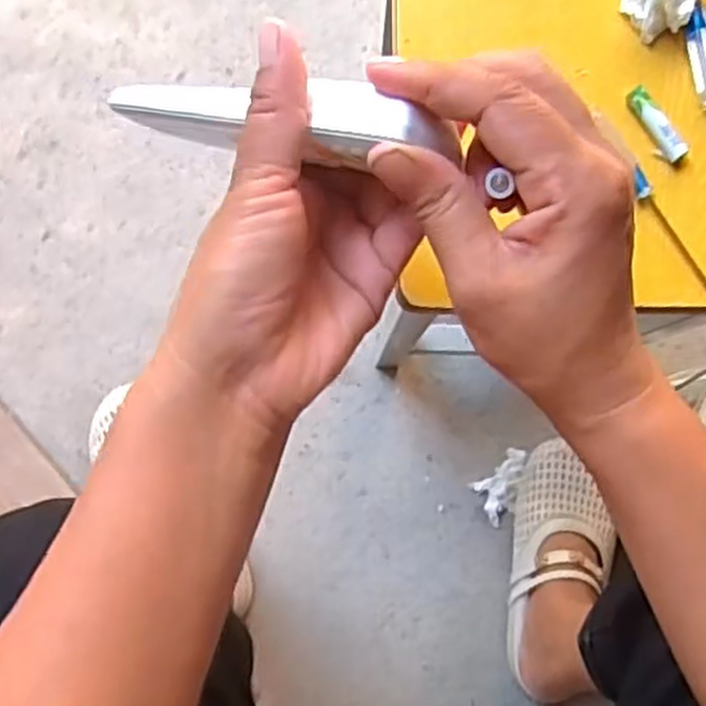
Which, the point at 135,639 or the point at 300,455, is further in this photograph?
the point at 300,455

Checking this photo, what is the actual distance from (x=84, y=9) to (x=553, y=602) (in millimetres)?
764

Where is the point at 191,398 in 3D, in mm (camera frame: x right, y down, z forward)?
(-55, 16, 276)

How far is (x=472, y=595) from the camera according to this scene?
810mm

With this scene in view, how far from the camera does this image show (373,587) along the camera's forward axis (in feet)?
2.621

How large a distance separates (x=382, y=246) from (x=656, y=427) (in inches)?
4.84

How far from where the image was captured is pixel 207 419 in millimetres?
277

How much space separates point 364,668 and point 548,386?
60.3 cm

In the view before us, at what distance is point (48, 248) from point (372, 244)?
62.5 cm

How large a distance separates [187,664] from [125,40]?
74.2cm

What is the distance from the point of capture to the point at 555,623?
2.310 ft

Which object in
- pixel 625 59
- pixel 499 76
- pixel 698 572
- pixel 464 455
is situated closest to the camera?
pixel 499 76

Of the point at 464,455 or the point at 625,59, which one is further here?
the point at 464,455

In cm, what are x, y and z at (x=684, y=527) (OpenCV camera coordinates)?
(12.1, 6.4, 28.4)

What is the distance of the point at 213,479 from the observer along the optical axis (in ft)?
0.916

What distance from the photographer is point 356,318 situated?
30.9cm

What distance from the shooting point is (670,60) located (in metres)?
0.417

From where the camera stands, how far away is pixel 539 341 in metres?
0.268

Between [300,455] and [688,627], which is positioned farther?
[300,455]

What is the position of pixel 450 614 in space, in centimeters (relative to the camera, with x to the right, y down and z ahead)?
(10.0, 26.9, 80.8)

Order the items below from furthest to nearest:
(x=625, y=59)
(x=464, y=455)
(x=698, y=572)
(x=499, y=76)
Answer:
(x=464, y=455)
(x=625, y=59)
(x=698, y=572)
(x=499, y=76)

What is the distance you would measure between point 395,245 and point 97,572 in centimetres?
16.0

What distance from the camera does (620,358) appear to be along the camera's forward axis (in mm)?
277
